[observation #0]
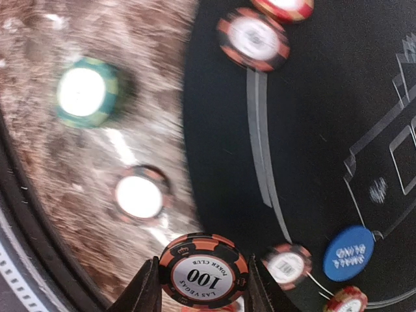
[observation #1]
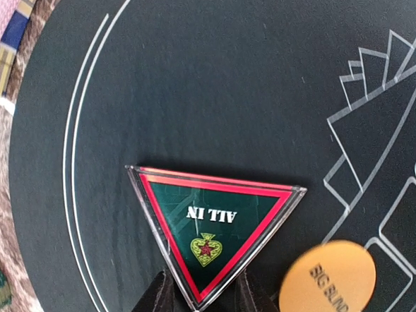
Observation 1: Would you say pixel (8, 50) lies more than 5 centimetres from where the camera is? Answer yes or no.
Yes
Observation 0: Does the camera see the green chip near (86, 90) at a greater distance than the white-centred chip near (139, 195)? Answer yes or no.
No
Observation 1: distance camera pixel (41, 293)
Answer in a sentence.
It's about 10.3 centimetres away.
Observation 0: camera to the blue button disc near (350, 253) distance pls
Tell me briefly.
Looks like 13.5 centimetres.
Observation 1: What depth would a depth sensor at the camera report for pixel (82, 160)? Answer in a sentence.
The depth is 10.2 centimetres.
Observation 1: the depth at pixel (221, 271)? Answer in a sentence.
I'd say 8.8 centimetres.
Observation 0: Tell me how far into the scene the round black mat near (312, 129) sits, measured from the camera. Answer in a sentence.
It's 13.1 centimetres away.
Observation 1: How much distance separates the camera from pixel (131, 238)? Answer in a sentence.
It's about 9.9 centimetres away.
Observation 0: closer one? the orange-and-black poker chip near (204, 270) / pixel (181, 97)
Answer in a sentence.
The orange-and-black poker chip near (204, 270) is nearer.
